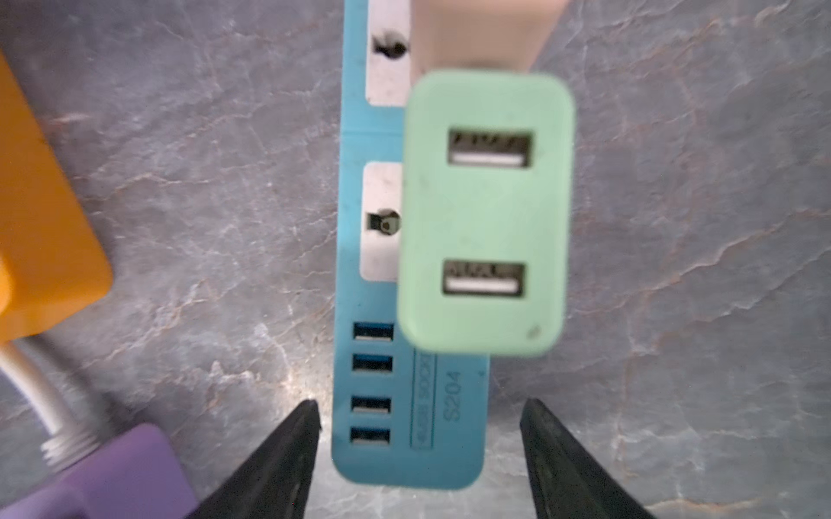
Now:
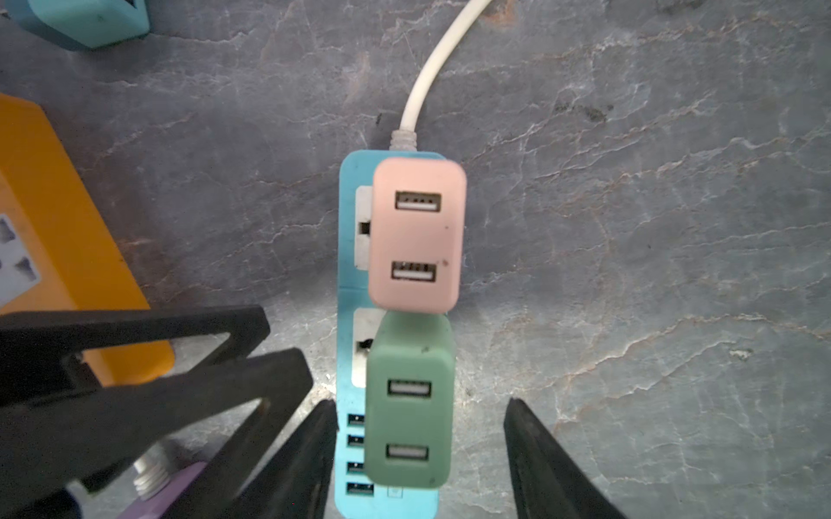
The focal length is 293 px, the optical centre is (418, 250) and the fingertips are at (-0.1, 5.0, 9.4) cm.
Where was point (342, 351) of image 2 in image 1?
[345, 226]
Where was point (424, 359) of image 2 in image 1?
[521, 86]
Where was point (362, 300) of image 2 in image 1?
[376, 150]
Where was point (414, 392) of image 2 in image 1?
[497, 162]
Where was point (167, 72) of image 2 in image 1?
out of view
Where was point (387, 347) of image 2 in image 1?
[448, 70]
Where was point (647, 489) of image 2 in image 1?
[751, 446]
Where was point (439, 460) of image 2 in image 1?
[545, 293]
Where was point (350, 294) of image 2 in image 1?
[358, 143]
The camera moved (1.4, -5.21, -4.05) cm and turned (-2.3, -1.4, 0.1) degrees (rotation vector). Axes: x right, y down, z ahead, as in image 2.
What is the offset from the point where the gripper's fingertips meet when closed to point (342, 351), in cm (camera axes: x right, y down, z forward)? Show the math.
In image 1: (345, 226)
Lens distortion: small
Corrected for the turn = (345, 226) rotated by (2.3, 1.4, -0.1) degrees = (352, 214)
Disparity in y = 214 − 351 = -137 px
Pixels from centre = 214 − 250 = -36 px
Depth = (focal length × move down − pixels from centre × move ahead) ÷ disparity = (293 × (-5.21) − (-36) × (-4.05)) ÷ (-137) = (-1526.53 − 145.8) ÷ (-137) = -1672.33 ÷ (-137) = 12.2 cm
Right of the camera ≈ -3.2 cm
Down from the camera ≈ 4.0 cm
From the fingertips = (right, down, depth) − fingertips = (-3.2, 4.0, 12.2) − (-0.1, 5.0, 9.4) = (-3.1, -1.0, 2.8) cm
Between the fingers? no
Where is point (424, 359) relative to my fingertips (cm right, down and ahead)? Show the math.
In image 1: (521, 86)
Lens distortion: small
Corrected for the turn = (521, 86) rotated by (2.3, 1.4, -0.1) degrees = (531, 68)
Disparity in y = 68 − 359 = -291 px
Pixels from centre = 68 − 250 = -182 px
Depth = (focal length × move down − pixels from centre × move ahead) ÷ disparity = (293 × (-5.21) − (-182) × (-4.05)) ÷ (-291) = (-1526.53 − 737.1) ÷ (-291) = -2263.63 ÷ (-291) = 7.8 cm
Right of the camera ≈ 0.2 cm
Down from the camera ≈ 2.7 cm
From the fingertips = (right, down, depth) − fingertips = (0.2, 2.7, 7.8) − (-0.1, 5.0, 9.4) = (0.3, -2.3, -1.6) cm
Between the fingers? no
